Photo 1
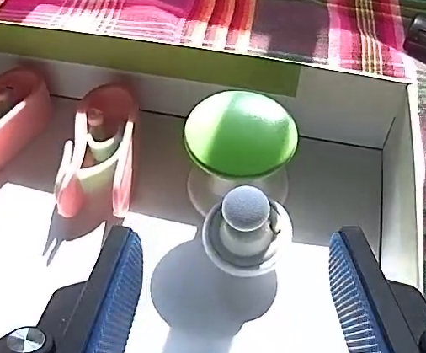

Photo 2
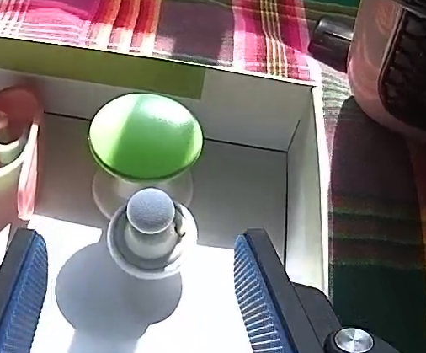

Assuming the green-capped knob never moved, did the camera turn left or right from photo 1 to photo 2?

Right

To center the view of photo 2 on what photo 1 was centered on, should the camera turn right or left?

Left

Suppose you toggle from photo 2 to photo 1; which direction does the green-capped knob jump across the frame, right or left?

Right

